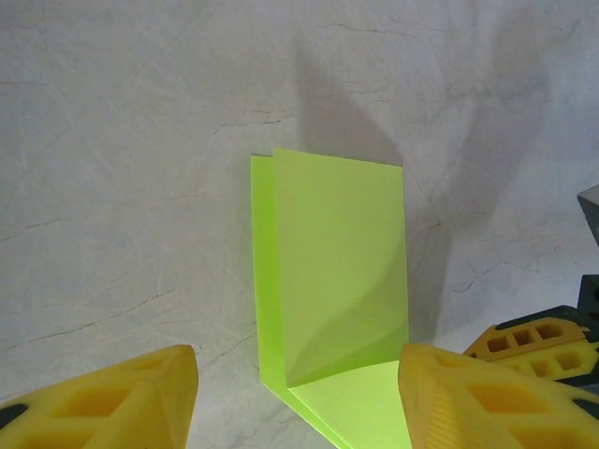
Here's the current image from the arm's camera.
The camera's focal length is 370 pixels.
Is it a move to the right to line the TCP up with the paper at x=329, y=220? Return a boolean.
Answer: True
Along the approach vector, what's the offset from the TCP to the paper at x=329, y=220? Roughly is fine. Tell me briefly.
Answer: 8 cm or so.
